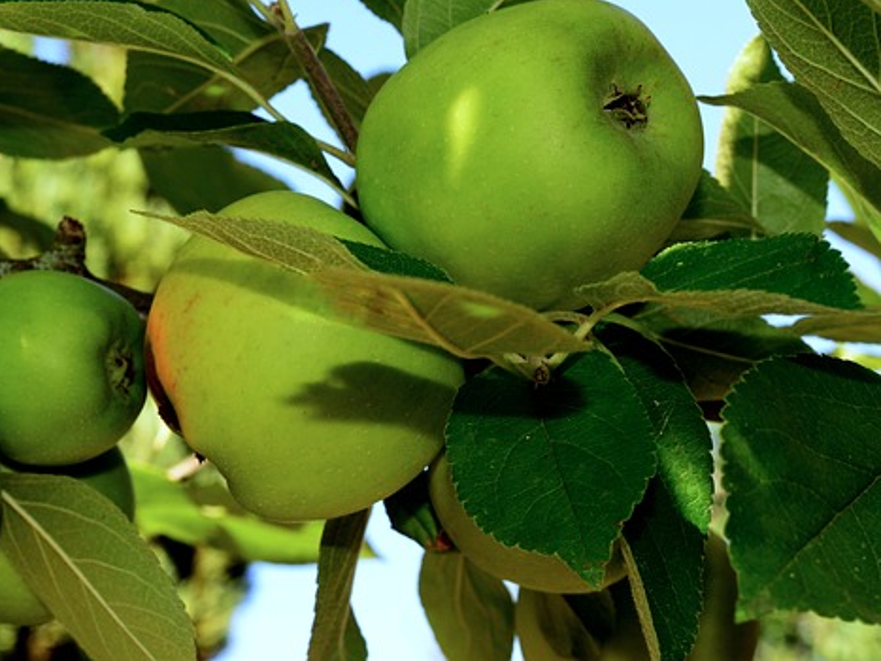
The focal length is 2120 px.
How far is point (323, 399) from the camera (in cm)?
41.4
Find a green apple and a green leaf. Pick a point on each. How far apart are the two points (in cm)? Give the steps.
Green apple: at (531, 152), depth: about 40.1 cm
Green leaf: at (389, 291), depth: about 35.7 cm
Gap in the image plane: about 3.8 cm
Depth gap = 40.1 - 35.7 = 4.4 cm
Distance = sqrt(gap in the image plane^2 + depth gap^2) = sqrt(3.8^2 + 4.4^2) = 5.8 cm
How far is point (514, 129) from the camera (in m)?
0.40
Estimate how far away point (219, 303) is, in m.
0.42
